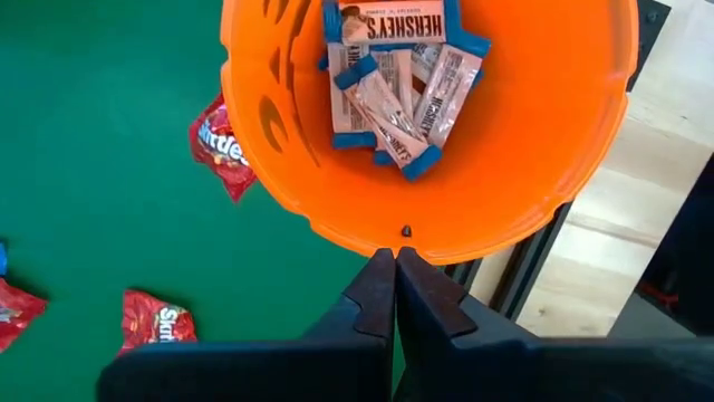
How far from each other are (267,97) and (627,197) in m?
0.318

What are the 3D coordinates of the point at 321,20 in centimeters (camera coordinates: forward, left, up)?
(24.3, 2.7, 12.1)

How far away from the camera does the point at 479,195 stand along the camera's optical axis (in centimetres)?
21.9

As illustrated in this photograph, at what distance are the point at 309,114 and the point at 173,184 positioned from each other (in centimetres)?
13.3

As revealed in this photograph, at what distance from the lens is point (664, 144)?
1.011ft

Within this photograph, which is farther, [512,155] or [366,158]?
[366,158]

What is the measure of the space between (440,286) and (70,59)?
0.325 metres

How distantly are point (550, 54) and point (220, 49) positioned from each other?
22.4 centimetres

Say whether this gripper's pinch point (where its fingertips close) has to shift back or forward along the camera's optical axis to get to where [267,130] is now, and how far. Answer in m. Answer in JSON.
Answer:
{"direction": "forward", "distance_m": 0.072}

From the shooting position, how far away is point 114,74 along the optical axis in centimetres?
27.1

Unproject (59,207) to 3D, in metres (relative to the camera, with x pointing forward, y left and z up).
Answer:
(0.299, 0.252, -0.005)

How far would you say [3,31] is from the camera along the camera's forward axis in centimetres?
26.0

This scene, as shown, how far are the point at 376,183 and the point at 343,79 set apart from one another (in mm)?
76

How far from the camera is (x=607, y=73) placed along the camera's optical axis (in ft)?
0.541

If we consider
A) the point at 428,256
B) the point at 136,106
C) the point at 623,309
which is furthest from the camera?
the point at 623,309

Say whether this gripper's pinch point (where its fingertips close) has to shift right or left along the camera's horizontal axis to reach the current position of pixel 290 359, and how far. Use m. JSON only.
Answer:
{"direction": "left", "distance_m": 0.017}

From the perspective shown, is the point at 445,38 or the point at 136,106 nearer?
the point at 445,38

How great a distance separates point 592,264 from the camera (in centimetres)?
33.2

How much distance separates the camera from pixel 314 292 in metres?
0.332

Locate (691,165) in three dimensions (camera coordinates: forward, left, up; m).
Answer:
(0.315, -0.289, 0.031)

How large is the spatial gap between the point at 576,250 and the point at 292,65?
0.288m

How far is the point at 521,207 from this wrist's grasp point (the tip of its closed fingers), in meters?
0.109

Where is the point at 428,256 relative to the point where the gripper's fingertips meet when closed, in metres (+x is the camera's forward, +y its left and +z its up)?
(0.073, -0.023, -0.009)

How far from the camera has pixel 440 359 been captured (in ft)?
0.209

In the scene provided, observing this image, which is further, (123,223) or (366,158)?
(123,223)

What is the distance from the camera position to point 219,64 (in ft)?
0.892

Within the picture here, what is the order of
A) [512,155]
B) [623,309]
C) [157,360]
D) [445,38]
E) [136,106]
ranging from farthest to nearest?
[623,309], [136,106], [445,38], [512,155], [157,360]
